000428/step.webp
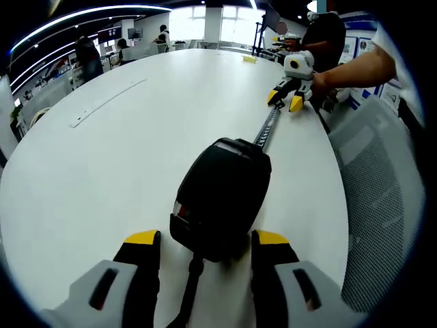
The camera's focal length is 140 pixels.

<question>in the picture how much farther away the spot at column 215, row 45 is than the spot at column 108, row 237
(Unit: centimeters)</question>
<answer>359.6 cm.</answer>
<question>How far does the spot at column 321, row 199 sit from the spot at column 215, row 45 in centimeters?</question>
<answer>556.7 cm.</answer>
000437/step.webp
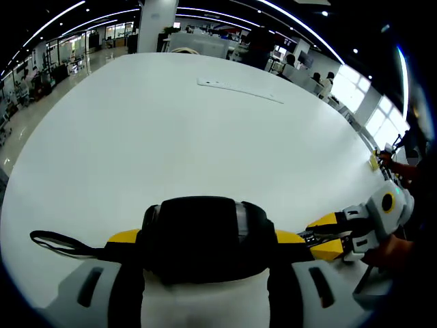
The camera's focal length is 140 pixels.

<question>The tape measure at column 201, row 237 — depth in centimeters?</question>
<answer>7.0 cm.</answer>
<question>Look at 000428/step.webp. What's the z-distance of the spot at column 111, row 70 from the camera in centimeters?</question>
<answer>62.1 cm.</answer>
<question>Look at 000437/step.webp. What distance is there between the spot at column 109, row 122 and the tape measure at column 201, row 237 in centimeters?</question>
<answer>23.7 cm.</answer>
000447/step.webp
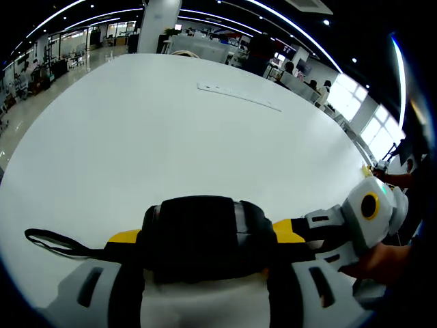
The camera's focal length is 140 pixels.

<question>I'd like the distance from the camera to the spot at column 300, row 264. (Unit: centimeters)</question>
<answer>5.0 cm.</answer>
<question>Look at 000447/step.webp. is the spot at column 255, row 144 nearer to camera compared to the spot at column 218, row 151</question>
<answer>No.</answer>
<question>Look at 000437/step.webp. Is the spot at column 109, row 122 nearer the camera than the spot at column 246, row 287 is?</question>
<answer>No.</answer>
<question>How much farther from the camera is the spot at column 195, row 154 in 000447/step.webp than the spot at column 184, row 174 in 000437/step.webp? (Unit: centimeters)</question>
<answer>3.0 cm.</answer>
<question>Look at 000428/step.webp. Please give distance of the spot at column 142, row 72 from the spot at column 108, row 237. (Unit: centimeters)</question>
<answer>63.2 cm.</answer>
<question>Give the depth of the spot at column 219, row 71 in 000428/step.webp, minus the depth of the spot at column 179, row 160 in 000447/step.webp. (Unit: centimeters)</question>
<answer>30.4 cm.</answer>
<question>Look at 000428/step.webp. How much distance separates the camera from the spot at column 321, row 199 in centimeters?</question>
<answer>15.5 cm.</answer>
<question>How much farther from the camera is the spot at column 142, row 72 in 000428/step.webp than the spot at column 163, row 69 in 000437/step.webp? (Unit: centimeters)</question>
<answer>7.8 cm.</answer>
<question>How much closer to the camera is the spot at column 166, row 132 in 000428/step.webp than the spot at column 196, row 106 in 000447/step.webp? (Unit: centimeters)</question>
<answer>7.6 cm.</answer>
